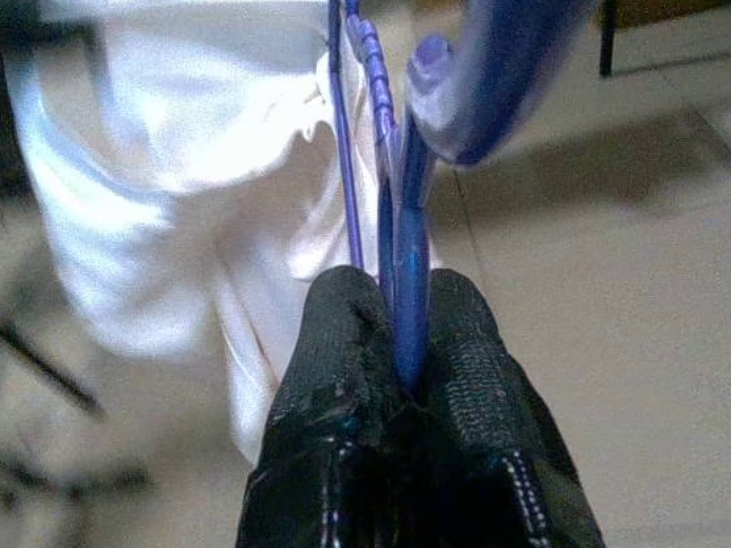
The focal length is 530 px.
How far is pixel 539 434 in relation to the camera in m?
0.06

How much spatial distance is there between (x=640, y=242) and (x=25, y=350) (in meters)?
1.09

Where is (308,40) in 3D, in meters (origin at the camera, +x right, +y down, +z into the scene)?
(-0.020, -0.082, 0.184)

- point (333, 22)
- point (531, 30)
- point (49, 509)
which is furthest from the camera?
point (49, 509)

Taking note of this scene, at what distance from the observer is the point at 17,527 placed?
35.90 inches

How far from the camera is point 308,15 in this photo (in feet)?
0.57

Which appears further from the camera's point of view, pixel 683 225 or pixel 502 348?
pixel 683 225

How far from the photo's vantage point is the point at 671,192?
1011 mm

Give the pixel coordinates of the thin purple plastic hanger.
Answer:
(385, 143)

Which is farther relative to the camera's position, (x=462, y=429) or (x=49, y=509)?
(x=49, y=509)

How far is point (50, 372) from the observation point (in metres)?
0.96

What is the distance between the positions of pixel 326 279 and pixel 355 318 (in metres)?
0.01

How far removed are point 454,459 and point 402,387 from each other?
0.01 m

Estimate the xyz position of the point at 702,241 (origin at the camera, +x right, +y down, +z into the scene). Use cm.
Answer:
(58.5, -5.8, 93.8)

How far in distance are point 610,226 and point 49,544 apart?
1119 millimetres

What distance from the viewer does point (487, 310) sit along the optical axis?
0.08m

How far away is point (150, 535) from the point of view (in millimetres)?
849

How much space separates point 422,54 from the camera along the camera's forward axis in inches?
2.36
